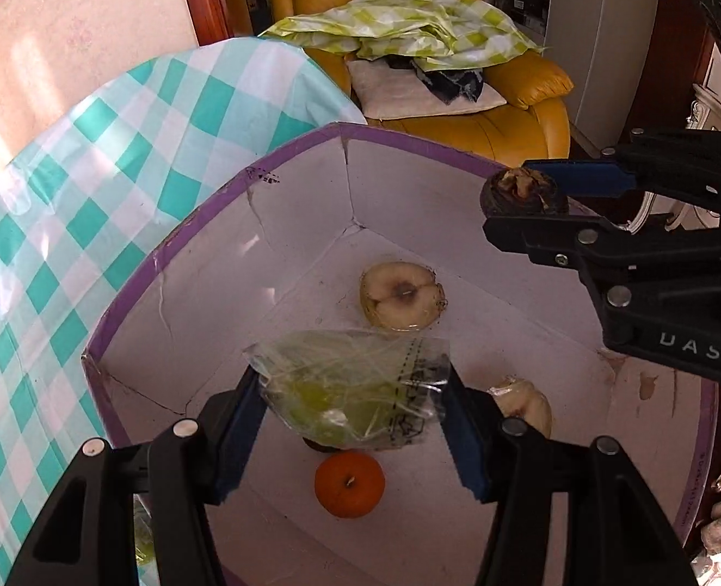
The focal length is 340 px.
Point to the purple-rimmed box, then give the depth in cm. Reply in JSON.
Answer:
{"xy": [201, 216], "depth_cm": 18.8}

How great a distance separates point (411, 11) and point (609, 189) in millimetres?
969

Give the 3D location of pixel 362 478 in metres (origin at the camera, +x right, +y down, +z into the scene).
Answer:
(0.002, 0.108, 0.174)

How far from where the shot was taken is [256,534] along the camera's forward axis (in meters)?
0.142

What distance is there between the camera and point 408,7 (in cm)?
72.0

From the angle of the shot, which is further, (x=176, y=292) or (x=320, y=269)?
(x=320, y=269)

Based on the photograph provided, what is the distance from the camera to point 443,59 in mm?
742

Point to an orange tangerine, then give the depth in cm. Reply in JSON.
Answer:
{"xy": [349, 485], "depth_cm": 17.0}

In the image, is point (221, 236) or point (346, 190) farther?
point (346, 190)

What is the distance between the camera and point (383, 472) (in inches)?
8.06

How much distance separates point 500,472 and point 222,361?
232 mm

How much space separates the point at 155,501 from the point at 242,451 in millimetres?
38

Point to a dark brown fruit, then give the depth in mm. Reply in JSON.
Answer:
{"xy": [522, 191], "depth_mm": 121}

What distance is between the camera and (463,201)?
0.744ft

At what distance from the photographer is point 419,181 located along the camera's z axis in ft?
0.775

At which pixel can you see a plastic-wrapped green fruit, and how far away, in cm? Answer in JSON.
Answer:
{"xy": [353, 395], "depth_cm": 9.6}

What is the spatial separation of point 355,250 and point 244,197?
12.1 centimetres

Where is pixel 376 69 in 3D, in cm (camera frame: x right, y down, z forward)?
(5.4, -69.8, 88.5)

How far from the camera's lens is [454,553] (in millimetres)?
169

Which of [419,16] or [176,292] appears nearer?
[176,292]

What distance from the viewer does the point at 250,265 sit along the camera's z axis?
0.240 metres
